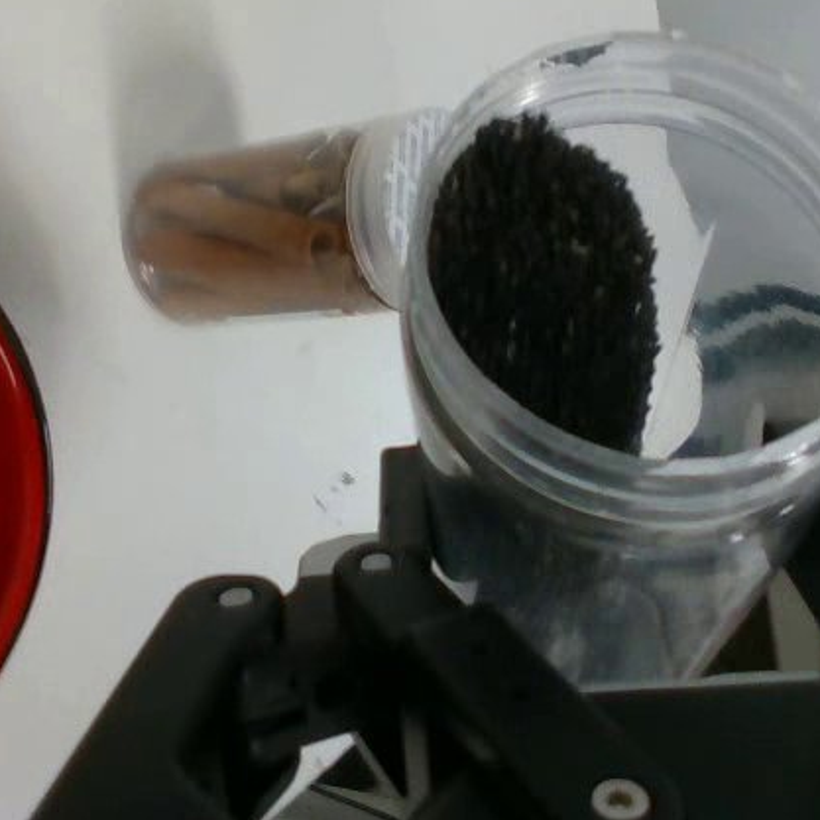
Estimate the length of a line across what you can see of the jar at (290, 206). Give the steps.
Real size ≈ 5.8 cm
Opposite edges: (277, 140), (313, 311)
Apparent size = √((313 − 277)² + (311 − 140)²) = 175 px
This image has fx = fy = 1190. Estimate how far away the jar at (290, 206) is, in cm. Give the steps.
Distance = focal length × real size ÷ apparent size = 1190 × 5.8 ÷ 175 = 39.4 cm
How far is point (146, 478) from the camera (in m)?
0.42
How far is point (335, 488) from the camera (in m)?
0.50
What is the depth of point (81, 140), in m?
0.41
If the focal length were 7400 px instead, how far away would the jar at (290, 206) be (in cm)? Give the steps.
Distance = focal length × real size ÷ apparent size = 7400 × 5.8 ÷ 175 = 245.3 cm
